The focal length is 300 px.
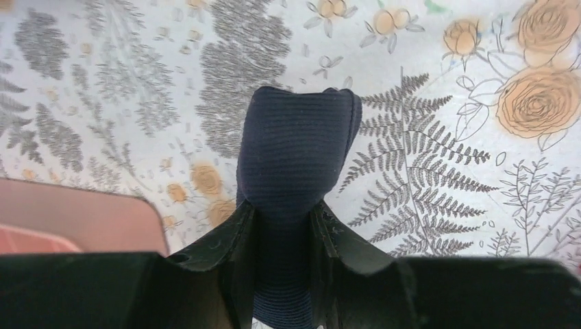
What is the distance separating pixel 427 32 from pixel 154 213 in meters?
0.280

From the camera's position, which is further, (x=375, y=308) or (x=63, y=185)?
(x=63, y=185)

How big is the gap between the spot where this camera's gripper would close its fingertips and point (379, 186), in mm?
90

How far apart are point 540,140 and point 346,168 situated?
0.116 m

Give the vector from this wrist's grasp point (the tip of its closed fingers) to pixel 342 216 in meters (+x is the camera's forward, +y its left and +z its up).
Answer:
(0.080, -0.042, -0.020)

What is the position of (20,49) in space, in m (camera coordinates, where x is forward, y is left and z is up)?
(0.274, 0.255, 0.111)

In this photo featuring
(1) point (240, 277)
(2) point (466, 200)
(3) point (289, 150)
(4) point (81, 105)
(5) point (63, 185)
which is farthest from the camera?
(5) point (63, 185)

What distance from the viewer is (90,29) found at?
24.2 centimetres

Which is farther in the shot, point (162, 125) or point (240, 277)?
point (162, 125)

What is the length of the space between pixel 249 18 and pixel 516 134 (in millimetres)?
184

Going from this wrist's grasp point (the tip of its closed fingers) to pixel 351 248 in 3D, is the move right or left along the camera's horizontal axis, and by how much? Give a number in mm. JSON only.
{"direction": "right", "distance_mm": 19}

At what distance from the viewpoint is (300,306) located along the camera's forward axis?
0.124 meters

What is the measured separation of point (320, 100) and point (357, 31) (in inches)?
3.37

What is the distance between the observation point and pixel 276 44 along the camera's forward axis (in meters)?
0.199

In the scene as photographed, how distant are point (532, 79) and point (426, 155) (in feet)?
0.227

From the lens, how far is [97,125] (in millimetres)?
278

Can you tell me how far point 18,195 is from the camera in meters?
0.318

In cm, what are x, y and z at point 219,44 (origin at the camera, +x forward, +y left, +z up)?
(21.2, 5.2, 8.9)

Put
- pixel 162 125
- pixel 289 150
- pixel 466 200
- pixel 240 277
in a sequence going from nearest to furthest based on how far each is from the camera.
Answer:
pixel 240 277, pixel 289 150, pixel 466 200, pixel 162 125

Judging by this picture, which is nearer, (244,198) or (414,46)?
(244,198)

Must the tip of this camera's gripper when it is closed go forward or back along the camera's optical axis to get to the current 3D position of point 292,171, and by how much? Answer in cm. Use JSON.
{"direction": "back", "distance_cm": 3.3}

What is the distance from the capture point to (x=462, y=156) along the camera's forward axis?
0.615ft

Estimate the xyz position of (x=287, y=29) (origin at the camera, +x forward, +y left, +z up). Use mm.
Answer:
(194, 3, 91)

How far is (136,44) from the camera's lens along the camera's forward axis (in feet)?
0.764

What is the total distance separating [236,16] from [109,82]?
13.5cm

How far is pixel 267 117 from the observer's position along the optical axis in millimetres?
119

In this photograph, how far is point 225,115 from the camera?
231 millimetres
